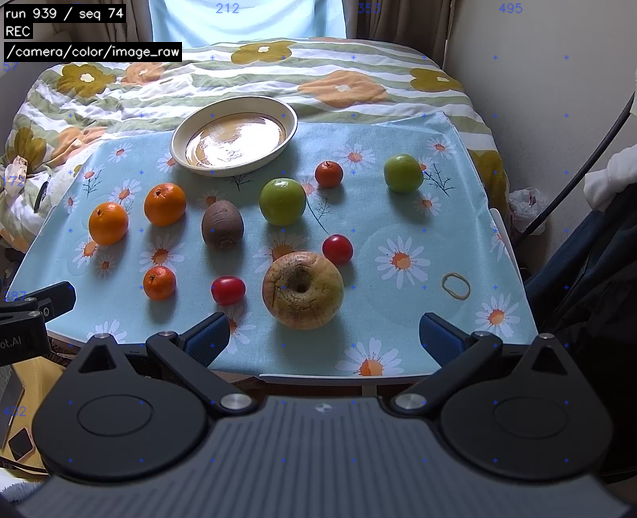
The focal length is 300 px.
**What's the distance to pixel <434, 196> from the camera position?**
387 mm

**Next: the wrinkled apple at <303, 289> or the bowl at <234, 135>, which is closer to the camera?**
The wrinkled apple

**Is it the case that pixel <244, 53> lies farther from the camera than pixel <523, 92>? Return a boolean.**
True

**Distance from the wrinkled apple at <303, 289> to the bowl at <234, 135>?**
311 mm

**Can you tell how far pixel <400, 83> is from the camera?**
929 mm

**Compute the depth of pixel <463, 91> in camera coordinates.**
897 mm

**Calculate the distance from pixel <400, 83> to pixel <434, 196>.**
761 mm

